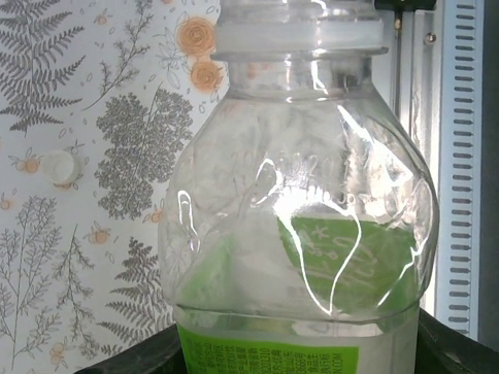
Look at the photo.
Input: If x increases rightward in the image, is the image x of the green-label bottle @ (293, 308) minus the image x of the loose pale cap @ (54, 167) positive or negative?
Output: Positive
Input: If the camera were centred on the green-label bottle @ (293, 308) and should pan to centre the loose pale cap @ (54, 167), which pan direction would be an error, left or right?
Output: Right
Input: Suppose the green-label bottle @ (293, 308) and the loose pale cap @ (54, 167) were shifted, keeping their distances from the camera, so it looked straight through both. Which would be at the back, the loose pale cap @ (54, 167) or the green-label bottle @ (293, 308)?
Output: The loose pale cap
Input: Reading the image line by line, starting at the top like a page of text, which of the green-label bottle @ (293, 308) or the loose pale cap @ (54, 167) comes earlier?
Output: The loose pale cap
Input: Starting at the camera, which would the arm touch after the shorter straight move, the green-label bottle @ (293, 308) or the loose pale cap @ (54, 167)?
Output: The green-label bottle
